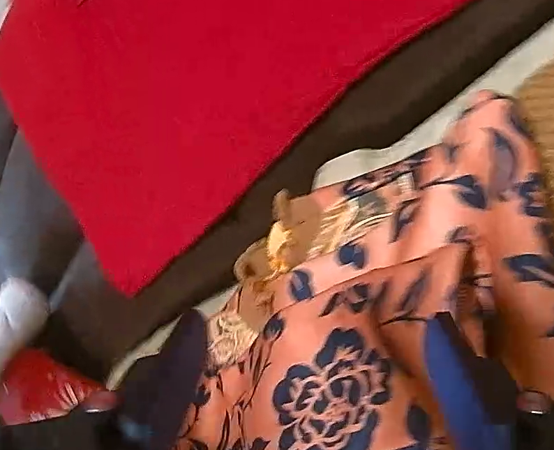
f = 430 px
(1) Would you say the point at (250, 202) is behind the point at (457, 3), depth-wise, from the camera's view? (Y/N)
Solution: Y
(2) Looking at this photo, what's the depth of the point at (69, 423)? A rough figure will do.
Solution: 72 millimetres
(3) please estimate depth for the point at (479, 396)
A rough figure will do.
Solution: 79 millimetres
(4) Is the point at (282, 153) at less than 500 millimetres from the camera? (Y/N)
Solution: Y
